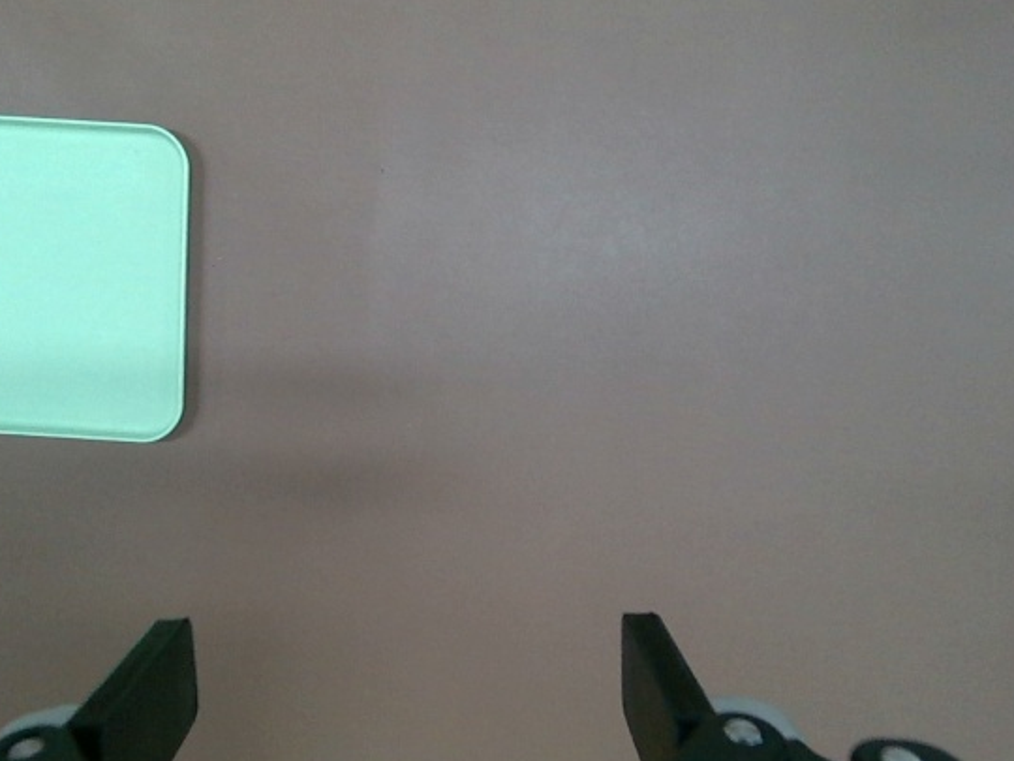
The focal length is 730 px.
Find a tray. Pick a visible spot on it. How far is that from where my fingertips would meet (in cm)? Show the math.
Where the fingertips would meet: at (409, 626), depth: about 16.4 cm
Tray: at (21, 241), depth: about 60.9 cm
Ahead = object depth - fingertip depth = 60.9 - 16.4 = 44.5 cm
Right of the fingertips: about -35.7 cm
Down from the fingertips: about -16.1 cm
Straight-line distance = sqrt(ahead^2 + right^2 + down^2) = sqrt(44.5^2 + (-35.7)^2 + (-16.1)^2) = 59.3 cm
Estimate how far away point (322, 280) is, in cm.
61.4
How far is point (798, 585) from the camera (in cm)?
64.0
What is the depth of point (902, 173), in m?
0.602
